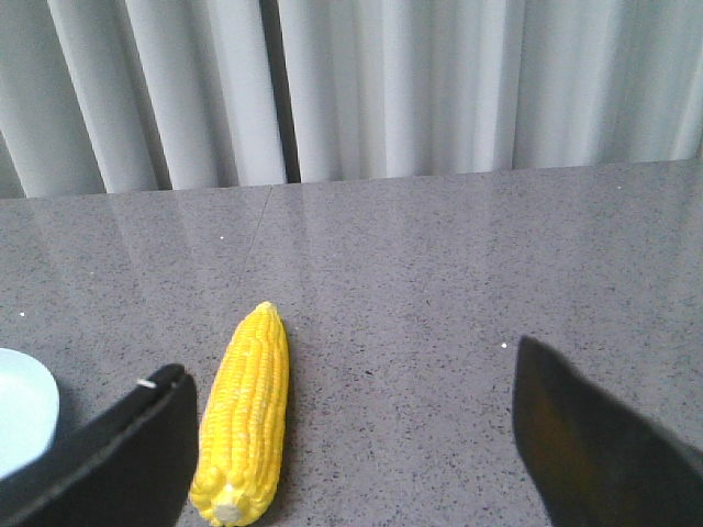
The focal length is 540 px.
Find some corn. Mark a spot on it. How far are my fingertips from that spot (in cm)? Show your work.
Where the fingertips would meet: pixel (362, 399), depth ≈ 11.7 cm
Corn: pixel (233, 489), depth ≈ 28.2 cm
Forward = object depth - fingertip depth = 28.2 - 11.7 = 16.5 cm
Right of the fingertips ≈ -6.2 cm
Down from the fingertips ≈ 9.1 cm
Total distance = sqrt(forward^2 + right^2 + down^2) = sqrt(16.5^2 + (-6.2)^2 + 9.1^2) = 19.8 cm
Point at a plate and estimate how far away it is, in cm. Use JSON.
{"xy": [28, 384], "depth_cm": 38.8}
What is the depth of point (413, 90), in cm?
65.7
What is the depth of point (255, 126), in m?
0.689
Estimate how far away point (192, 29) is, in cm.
65.0
